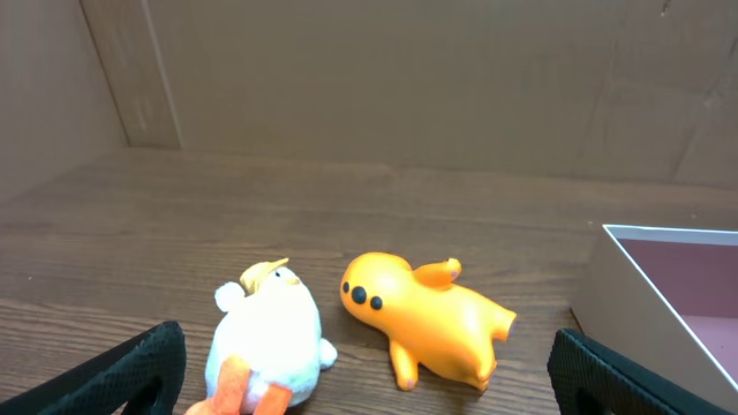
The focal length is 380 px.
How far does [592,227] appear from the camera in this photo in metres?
0.47

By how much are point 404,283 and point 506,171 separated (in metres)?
0.39

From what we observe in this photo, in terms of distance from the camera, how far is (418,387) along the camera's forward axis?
0.27m

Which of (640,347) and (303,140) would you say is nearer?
(640,347)

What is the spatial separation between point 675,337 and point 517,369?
10.9cm

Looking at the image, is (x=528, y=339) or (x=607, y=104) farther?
(x=607, y=104)

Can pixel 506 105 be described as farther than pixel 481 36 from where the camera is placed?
Yes

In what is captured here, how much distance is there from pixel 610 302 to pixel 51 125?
0.74m

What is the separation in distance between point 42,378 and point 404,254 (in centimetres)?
32.3

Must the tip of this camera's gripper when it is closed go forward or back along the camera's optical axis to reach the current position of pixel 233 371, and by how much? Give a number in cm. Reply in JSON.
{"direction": "forward", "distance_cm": 12.0}

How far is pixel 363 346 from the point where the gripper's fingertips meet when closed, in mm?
225

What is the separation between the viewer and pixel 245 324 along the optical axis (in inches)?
9.25

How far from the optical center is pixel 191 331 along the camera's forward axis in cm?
31.6

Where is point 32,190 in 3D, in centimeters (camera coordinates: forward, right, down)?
(53.3, -48.6, -2.6)

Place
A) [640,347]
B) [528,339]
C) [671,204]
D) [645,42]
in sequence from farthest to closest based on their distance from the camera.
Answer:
[671,204] > [645,42] > [528,339] > [640,347]

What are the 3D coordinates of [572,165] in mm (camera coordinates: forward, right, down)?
(585, 317, -68)

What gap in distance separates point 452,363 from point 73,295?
0.35 metres

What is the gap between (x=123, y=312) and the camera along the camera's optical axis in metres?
0.33

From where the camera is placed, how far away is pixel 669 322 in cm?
21.9

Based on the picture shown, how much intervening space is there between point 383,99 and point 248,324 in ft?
1.40

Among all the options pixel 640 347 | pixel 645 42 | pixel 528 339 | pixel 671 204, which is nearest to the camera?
pixel 640 347

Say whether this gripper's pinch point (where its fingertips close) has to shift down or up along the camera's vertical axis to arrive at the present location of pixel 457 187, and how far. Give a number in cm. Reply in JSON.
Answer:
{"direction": "up", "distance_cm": 6.6}

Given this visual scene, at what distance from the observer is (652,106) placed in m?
0.53

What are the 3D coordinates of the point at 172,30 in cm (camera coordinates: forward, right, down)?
(56.7, -30.3, -27.2)

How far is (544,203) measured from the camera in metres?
0.52

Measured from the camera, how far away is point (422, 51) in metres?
0.53

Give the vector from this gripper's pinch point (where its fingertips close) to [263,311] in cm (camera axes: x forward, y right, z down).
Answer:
(15.3, -7.0, 3.5)
